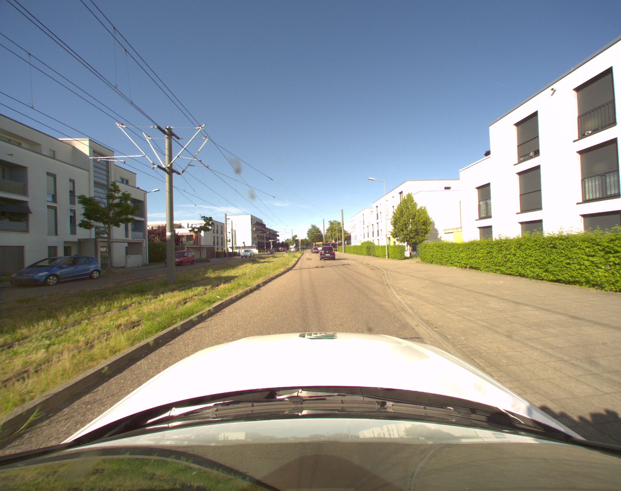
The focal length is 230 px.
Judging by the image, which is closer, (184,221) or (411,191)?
(411,191)

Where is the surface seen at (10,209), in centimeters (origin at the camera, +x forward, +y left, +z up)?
(1690, 2215, 248)

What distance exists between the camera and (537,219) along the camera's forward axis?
12605mm

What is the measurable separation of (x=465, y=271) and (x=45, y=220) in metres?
31.0

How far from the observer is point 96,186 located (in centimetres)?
2476

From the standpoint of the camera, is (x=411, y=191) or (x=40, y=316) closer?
(x=40, y=316)

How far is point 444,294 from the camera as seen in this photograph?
639 centimetres

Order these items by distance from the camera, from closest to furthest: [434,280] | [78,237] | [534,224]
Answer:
[434,280] → [534,224] → [78,237]

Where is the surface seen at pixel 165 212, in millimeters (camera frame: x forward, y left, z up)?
(10579, 6804, 1429)

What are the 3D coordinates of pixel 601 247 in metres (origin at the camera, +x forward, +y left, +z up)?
(6.11, -7.53, -0.08)

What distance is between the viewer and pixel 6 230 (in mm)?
17029

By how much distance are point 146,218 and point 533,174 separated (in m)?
40.2

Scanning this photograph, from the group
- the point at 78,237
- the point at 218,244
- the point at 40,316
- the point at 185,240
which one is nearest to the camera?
the point at 40,316

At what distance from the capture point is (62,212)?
68.6 feet

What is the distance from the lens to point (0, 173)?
17.9 m

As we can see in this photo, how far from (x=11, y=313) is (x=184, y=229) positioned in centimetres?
4924

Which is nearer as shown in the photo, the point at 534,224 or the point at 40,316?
the point at 40,316

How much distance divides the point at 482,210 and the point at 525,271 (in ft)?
32.7

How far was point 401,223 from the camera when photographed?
872 inches

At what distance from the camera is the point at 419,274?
35.2 ft

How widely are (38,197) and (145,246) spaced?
13365 millimetres

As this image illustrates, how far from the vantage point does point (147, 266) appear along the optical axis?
84.4ft

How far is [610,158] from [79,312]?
19.0 m
